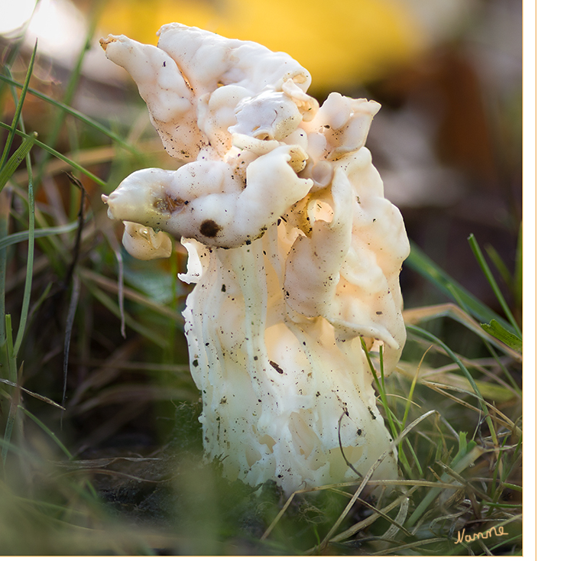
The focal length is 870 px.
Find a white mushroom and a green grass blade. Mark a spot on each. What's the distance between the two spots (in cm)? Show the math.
White mushroom: at (270, 254), depth: about 14.1 cm
Green grass blade: at (54, 103), depth: about 15.2 cm
Gap in the image plane: about 4.6 cm
Depth gap = 15.2 - 14.1 = 1.1 cm
Straight-line distance = sqrt(gap in the image plane^2 + depth gap^2) = sqrt(4.6^2 + 1.1^2) = 4.7 cm
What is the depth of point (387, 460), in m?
0.141
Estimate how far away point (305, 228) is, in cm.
13.6
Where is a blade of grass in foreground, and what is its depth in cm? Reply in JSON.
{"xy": [452, 287], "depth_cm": 17.2}
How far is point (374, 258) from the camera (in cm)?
14.2
